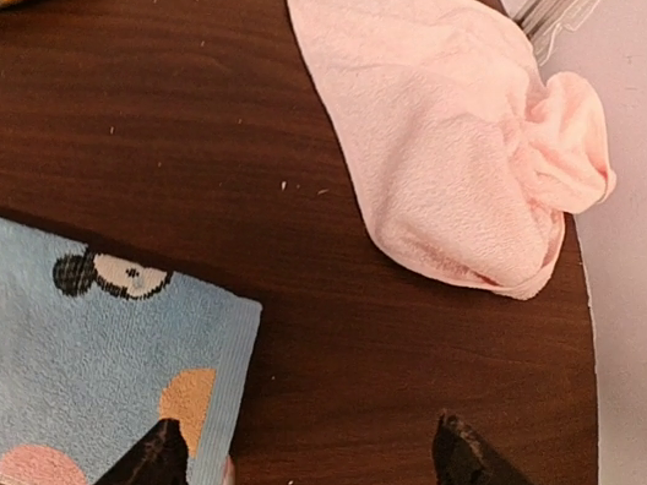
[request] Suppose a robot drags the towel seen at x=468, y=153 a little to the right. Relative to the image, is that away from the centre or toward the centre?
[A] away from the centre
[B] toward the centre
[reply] A
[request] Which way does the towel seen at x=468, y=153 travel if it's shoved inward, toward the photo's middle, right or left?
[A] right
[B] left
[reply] B
